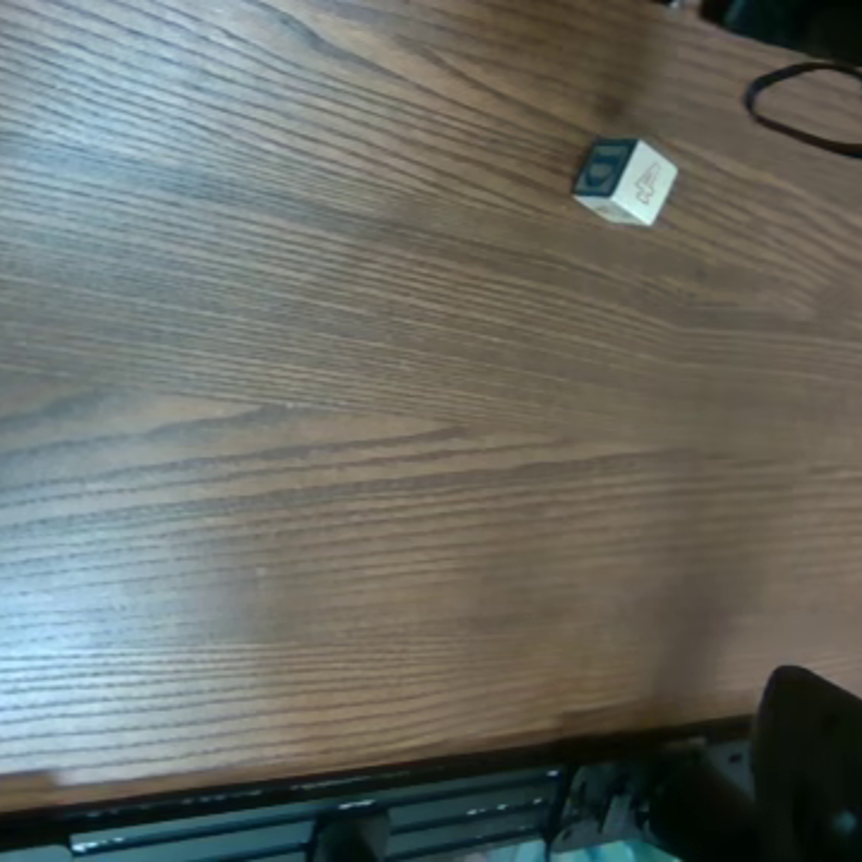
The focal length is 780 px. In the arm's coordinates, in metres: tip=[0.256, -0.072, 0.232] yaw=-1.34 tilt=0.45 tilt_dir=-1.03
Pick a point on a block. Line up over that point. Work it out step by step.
Block: pixel (623, 187)
Spot straight below the gripper: (71, 337)
Gap right in the image ~ 0.244 m
Gap up in the image ~ 0.059 m
Image right, in the arm's axes = (cos(yaw), sin(yaw)) = (cos(-1.34), sin(-1.34)) = (0.229, -0.973)
Image up, in the arm's axes = (-sin(yaw), cos(yaw)) = (0.973, 0.229)
Move = gap right * image right + gap up * image up = 0.244 * (0.229, -0.973) + 0.059 * (0.973, 0.229) = (0.113, -0.224) m
New position = tip + move = (0.256, -0.072) + (0.113, -0.224) = (0.369, -0.296) m
Distance to move = sqrt(0.113**2 + (-0.224)**2) = 0.251 m
Lined up before the move (within 0.02 m)? 0.251 >= 0.02, so no
